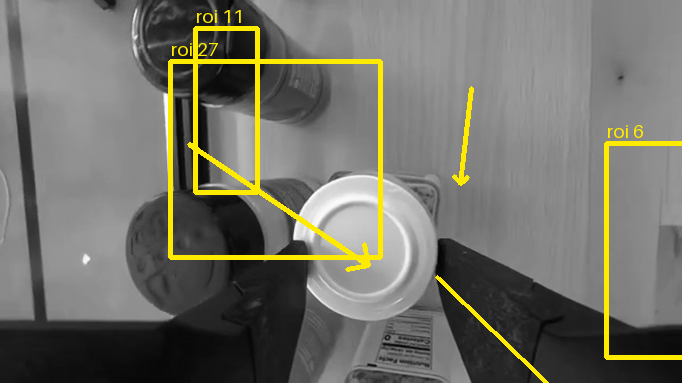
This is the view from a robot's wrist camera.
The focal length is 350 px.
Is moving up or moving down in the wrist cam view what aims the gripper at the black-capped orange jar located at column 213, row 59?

Up.

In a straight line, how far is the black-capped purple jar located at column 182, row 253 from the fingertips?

0.063 metres.

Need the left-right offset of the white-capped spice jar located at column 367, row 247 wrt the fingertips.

Left by 0.003 metres.

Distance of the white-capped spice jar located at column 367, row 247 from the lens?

0.100 metres.

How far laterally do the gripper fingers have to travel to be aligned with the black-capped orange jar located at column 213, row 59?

Left by 0.053 metres.

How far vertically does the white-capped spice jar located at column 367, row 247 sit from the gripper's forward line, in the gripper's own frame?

Up by 0.007 metres.

